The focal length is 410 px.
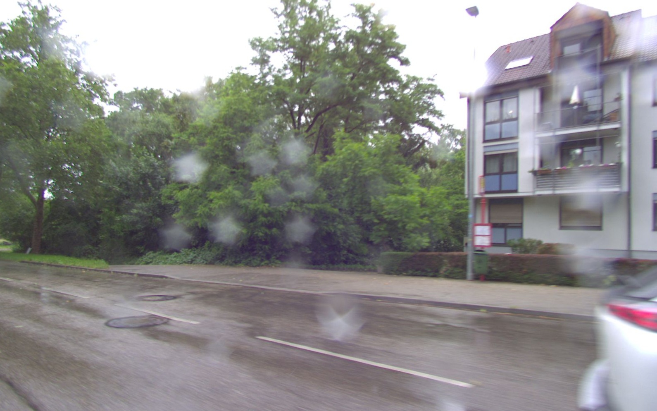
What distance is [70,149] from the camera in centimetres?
2662

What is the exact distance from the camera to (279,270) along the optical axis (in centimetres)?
1813

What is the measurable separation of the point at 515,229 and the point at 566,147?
4.55 meters

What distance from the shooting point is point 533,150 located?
69.8 feet

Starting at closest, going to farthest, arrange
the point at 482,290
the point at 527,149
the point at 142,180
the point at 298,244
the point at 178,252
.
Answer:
the point at 482,290 → the point at 298,244 → the point at 527,149 → the point at 142,180 → the point at 178,252

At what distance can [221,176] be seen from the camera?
62.5 ft

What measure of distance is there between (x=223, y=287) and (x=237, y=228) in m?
5.89

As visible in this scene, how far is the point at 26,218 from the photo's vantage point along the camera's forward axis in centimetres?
4808

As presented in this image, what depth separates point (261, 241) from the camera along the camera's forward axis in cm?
1955

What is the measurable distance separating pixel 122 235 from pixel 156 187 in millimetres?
4742

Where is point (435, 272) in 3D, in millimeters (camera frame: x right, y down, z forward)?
(3729, 2291, 14713)

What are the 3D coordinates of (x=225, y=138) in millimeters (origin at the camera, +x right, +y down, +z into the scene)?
(-4778, -3000, 18846)

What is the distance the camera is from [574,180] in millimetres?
19761

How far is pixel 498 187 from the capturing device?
22.3 meters

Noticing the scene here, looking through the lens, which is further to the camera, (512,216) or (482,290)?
(512,216)

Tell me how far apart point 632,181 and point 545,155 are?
3.75 m

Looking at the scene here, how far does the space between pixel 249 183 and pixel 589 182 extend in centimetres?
1560

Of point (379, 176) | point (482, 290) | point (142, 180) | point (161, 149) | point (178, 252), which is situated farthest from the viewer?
point (161, 149)

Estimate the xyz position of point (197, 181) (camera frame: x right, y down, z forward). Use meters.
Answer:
(-8.13, -1.47, 25.08)

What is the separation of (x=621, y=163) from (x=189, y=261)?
68.0 feet

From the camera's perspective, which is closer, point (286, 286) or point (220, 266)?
point (286, 286)

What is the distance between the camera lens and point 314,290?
12.0m

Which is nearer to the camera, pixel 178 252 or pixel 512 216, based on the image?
pixel 512 216
